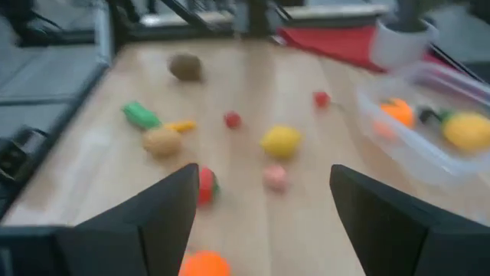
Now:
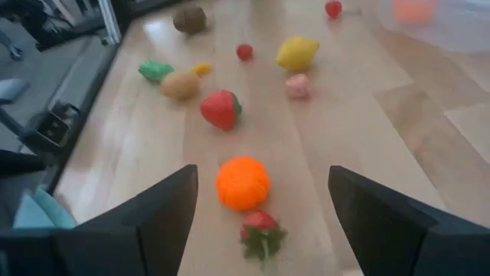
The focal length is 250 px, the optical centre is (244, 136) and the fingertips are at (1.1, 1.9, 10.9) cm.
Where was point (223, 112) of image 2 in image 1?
[200, 192]
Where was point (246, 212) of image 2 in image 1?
out of view
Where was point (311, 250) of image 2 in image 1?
out of view
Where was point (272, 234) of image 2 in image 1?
out of view
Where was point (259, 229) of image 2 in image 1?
out of view
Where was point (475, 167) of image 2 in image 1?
out of view
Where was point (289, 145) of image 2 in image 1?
[257, 241]
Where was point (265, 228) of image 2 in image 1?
out of view
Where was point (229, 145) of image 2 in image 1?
[200, 228]
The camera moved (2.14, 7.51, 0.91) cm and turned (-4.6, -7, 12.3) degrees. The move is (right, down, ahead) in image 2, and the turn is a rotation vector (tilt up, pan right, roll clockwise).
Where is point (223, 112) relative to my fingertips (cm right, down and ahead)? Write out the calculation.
In image 1: (200, 192)
Lens distortion: small
Without the rotation = (200, 192) rotated by (4.6, 7, -12.3) degrees = (242, 175)
Parallax in y = 175 − 112 = 63 px
Pixels from centre = 175 − 136 = 39 px
Depth = (focal length × move down − pixels from centre × move ahead) / parallax = (250 × 7.51 − 39 × 0.91) / 63 = (1877.5 − 35.49) / 63 = 1842.01 / 63 = 29.2 cm
Right of the camera = (x − centre x) × depth / focal length = (223 − 244) × 29.2 / 250 = -2.5 cm
Down from the camera = (y − centre y) × depth / focal length = (112 − 136) × 29.2 / 250 = -2.8 cm
Offset = (right, down, depth) − fingertips = (-2.5, -2.8, 29.2) − (1.1, 1.9, 10.9) = (-3.6, -4.7, 18.3) cm
Would the fingertips close on that exact spot? no
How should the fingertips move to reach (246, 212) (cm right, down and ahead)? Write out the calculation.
In image 1: out of view, so can't triangulate
Depth by eye ≈ 23.6 cm
Right of the camera = (x − centre x) × depth / focal length = (246 − 244) × 23.6 / 250 = 0.2 cm
Down from the camera = (y − centre y) × depth / focal length = (212 − 136) × 23.6 / 250 = 7.2 cm
Offset = (right, down, depth) − fingertips = (0.2, 7.2, 23.6) − (1.1, 1.9, 10.9) = (-0.9, 5.3, 12.7) cm
Would the fingertips close on that exact spot? no
